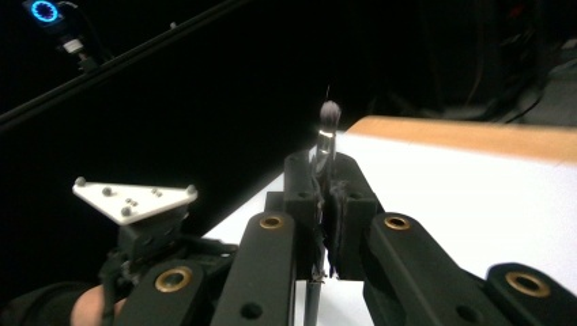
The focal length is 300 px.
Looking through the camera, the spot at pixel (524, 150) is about 0.408 m away.
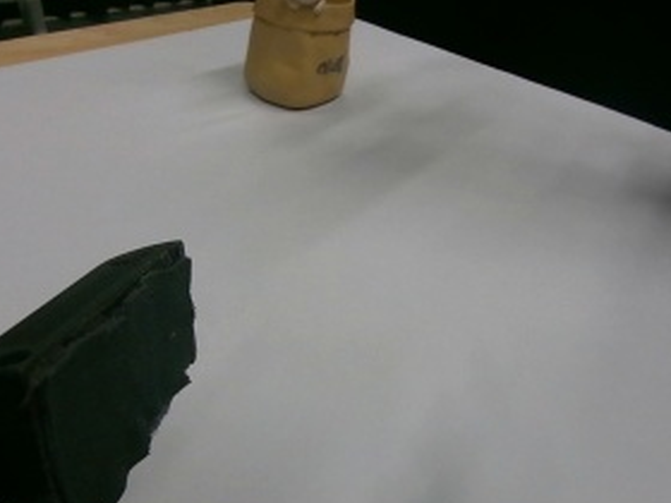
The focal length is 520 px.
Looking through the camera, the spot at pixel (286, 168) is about 0.340 m away.
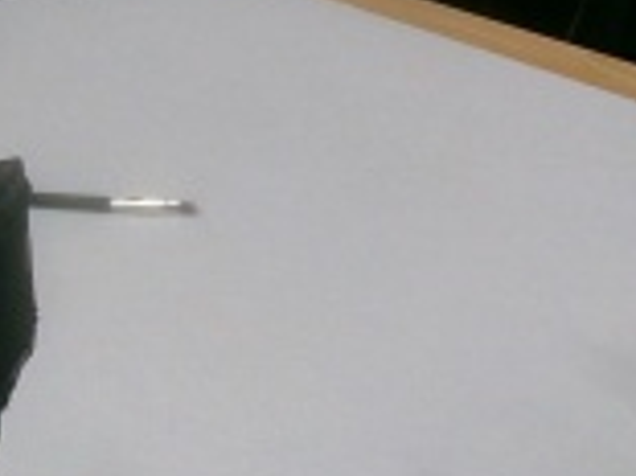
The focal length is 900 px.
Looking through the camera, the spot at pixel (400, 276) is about 0.345 m away.
